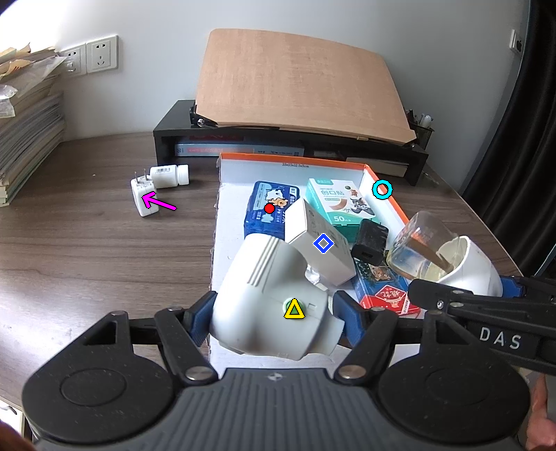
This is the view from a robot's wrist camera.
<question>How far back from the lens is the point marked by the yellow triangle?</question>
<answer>10.8cm</answer>
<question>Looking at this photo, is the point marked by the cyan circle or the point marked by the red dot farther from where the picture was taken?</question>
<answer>the point marked by the cyan circle</answer>
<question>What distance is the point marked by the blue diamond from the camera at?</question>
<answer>22.1cm</answer>
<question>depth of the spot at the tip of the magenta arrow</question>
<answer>28.0cm</answer>
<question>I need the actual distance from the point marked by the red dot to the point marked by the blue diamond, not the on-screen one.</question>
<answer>8.7cm</answer>
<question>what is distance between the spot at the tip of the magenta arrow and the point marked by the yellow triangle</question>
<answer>25.2cm</answer>
